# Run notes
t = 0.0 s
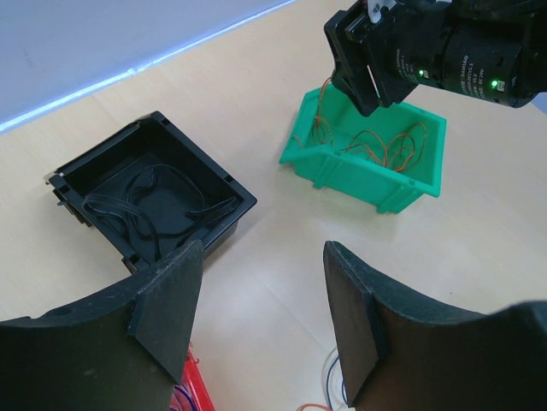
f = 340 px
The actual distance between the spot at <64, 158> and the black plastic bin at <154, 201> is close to 115 mm.
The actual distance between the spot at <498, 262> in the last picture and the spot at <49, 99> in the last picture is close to 605 mm.
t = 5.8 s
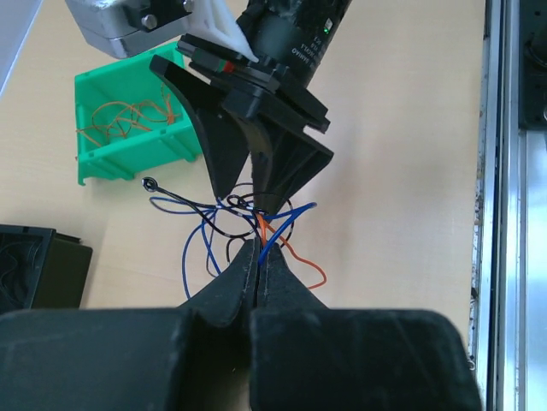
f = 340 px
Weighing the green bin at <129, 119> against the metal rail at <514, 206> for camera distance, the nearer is the metal rail.
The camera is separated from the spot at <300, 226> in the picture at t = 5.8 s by 387 mm.
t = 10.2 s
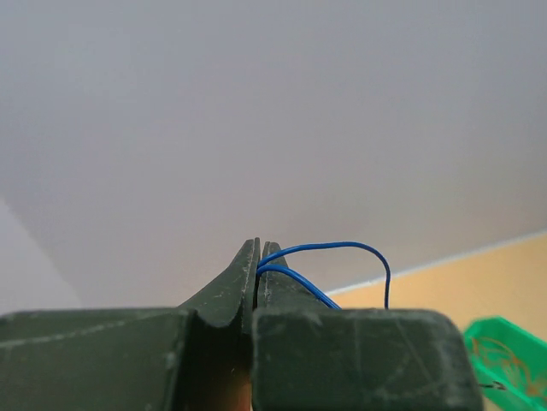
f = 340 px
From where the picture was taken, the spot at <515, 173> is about 750 mm away.
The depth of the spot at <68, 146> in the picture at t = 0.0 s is 384 mm.
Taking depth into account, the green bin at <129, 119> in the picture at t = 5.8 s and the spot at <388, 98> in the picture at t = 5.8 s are 350 mm apart.
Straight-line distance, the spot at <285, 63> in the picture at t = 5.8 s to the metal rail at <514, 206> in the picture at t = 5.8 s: 306 mm.
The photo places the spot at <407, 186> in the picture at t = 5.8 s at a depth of 379 mm.
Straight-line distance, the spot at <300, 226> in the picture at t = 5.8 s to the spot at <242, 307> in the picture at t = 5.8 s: 312 mm.
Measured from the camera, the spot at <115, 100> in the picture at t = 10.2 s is 507 mm away.
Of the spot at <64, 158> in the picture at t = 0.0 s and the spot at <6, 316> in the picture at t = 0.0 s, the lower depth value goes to the spot at <6, 316> in the picture at t = 0.0 s.
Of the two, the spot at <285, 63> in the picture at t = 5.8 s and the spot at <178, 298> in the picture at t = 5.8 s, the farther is the spot at <178, 298> in the picture at t = 5.8 s.
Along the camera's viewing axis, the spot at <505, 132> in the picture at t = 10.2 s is 687 mm out.
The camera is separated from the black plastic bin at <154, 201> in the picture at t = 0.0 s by 375 mm.
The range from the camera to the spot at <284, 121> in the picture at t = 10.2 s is 581 mm.
